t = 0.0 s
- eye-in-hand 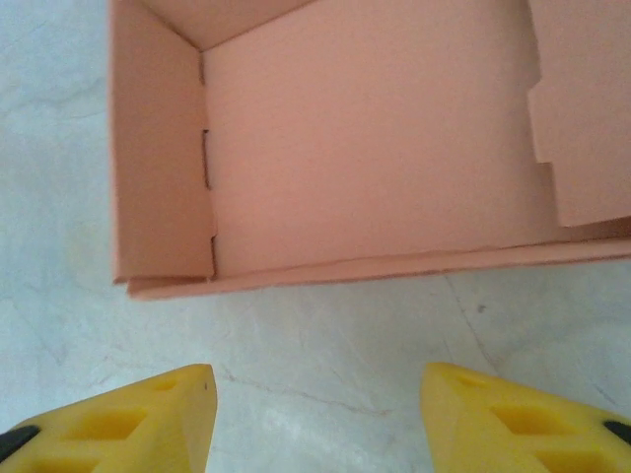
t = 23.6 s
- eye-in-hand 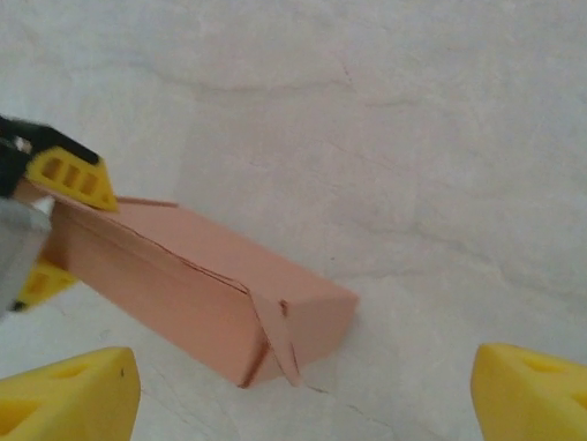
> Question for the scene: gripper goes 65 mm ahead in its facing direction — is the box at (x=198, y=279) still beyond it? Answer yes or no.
yes
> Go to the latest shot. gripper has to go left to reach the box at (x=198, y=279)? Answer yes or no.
yes
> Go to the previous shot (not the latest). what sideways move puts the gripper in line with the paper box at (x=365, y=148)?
16 mm to the right
